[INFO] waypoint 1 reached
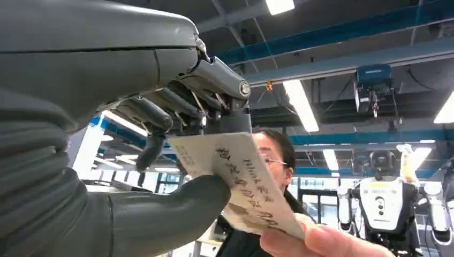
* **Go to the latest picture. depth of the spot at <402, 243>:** 1.5 m
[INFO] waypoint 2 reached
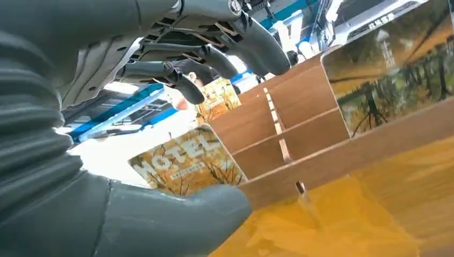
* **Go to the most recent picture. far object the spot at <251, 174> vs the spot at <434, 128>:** the spot at <251, 174>
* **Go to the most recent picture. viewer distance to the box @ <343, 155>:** 0.1 m
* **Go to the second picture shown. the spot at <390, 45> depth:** 0.1 m
